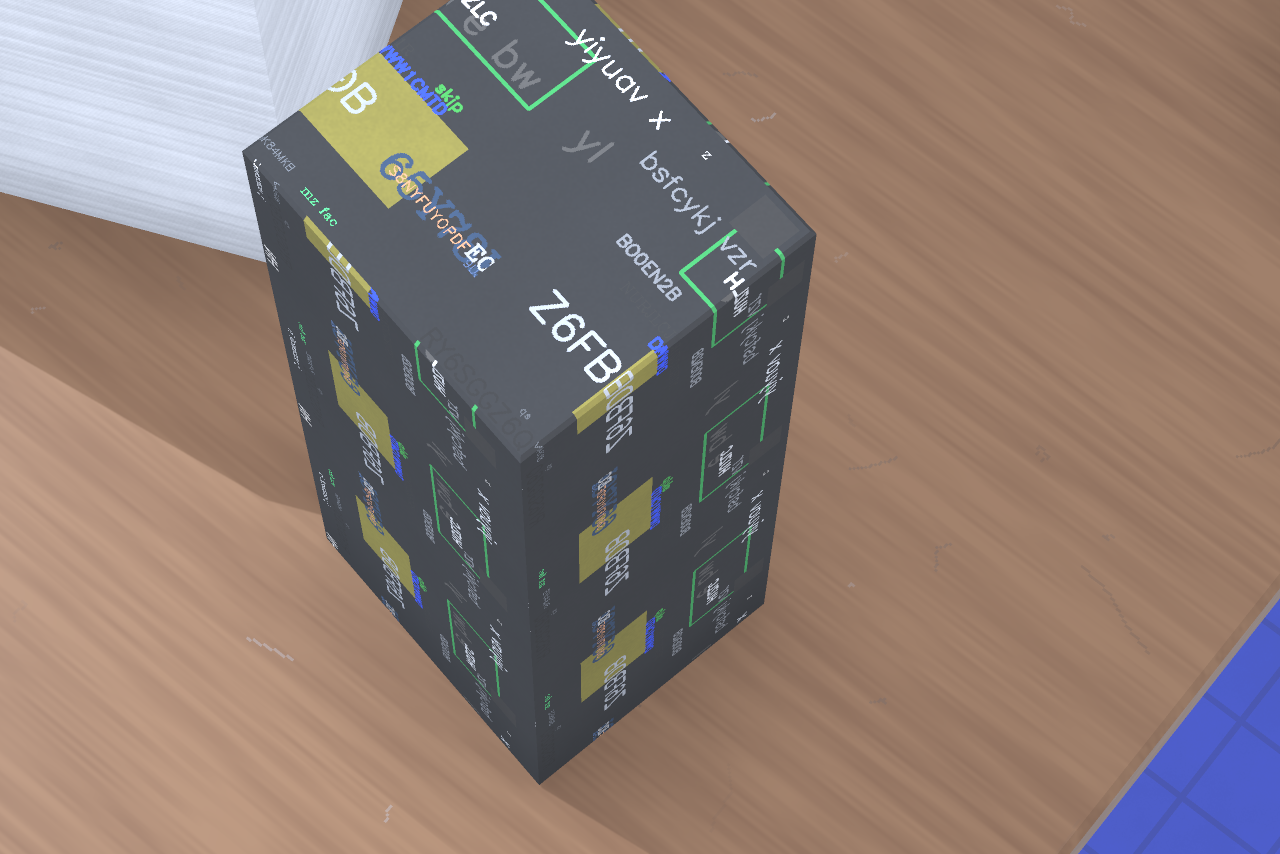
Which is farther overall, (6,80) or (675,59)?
(675,59)

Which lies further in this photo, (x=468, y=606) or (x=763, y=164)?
(x=763, y=164)

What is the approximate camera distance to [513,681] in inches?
26.66

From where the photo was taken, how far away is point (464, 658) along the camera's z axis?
706mm

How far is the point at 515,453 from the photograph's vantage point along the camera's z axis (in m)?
0.551

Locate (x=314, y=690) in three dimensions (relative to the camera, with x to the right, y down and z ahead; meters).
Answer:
(-0.072, 0.058, 0.738)

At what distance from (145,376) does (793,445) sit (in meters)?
0.149

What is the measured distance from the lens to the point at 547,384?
1.821 feet

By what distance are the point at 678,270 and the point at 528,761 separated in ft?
0.622

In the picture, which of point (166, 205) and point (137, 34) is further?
point (166, 205)

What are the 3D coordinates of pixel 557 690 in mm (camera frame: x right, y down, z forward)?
(-17, 54, 679)

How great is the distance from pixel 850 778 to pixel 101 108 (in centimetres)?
21.9

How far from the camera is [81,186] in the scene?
76.6 cm

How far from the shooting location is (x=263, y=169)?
1.868 ft

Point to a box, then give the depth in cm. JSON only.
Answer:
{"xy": [536, 356], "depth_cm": 55.7}

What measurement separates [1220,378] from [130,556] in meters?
0.252

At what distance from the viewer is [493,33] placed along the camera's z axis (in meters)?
0.580

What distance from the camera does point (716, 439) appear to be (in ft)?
2.033
